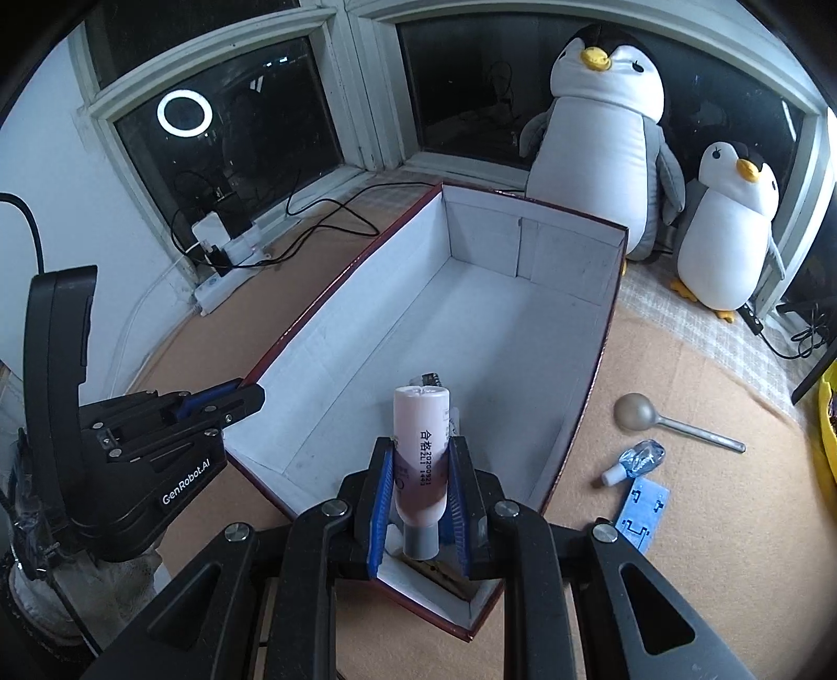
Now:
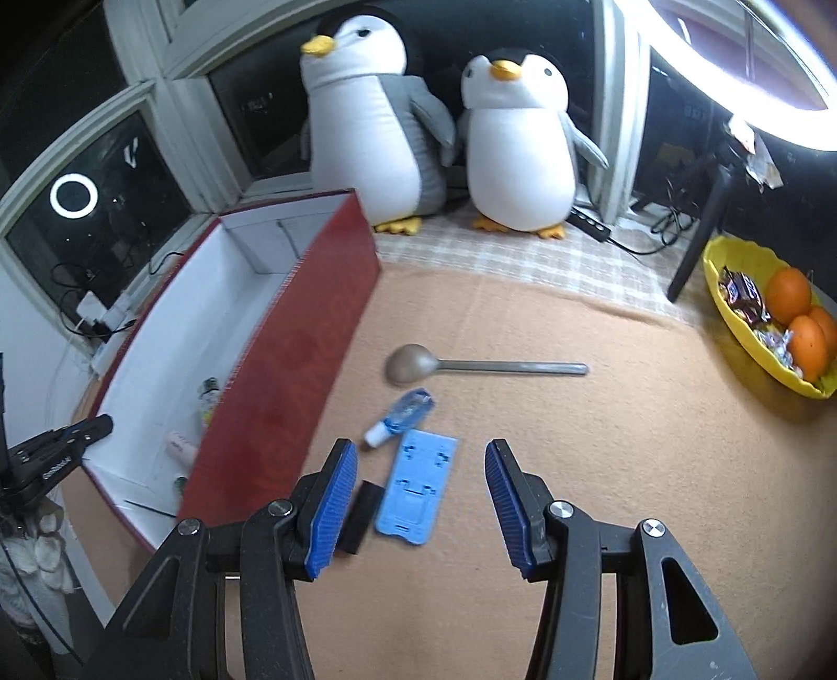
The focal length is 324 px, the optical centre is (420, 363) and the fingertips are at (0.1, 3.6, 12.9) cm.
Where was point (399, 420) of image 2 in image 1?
[639, 466]
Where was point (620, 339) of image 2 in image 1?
[763, 428]
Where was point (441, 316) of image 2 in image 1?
[655, 372]
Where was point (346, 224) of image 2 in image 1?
[618, 261]
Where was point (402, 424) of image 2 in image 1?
[638, 470]
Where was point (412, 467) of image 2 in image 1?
[636, 509]
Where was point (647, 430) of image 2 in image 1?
[766, 506]
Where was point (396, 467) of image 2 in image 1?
[624, 508]
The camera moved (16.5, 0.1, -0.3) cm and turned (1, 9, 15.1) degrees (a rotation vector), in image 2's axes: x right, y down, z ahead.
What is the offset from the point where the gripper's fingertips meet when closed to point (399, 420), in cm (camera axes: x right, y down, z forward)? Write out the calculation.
In image 1: (639, 466)
Lens distortion: too large to triangulate
Depth by eye ≈ 22.9 cm
Right of the camera = (x - centre x) * depth / focal length = (399 - 420) * 22.9 / 324 = -1.5 cm
Down from the camera = (y - centre y) * depth / focal length = (420 - 363) * 22.9 / 324 = 4.0 cm
Offset = (right, down, depth) - fingertips = (-1.5, 4.0, 22.9) - (0.1, 3.6, 12.9) = (-1.6, 0.4, 10.0) cm
Between the fingers? no
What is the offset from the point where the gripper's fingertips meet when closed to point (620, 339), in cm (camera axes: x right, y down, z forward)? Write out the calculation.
In image 1: (763, 428)
Lens distortion: too large to triangulate
Depth by eye ≈ 25.0 cm
Right of the camera ≈ 18.0 cm
Down from the camera ≈ -2.2 cm
Offset = (right, down, depth) - fingertips = (18.0, -2.2, 25.0) - (0.1, 3.6, 12.9) = (17.9, -5.8, 12.1) cm
Between the fingers? no
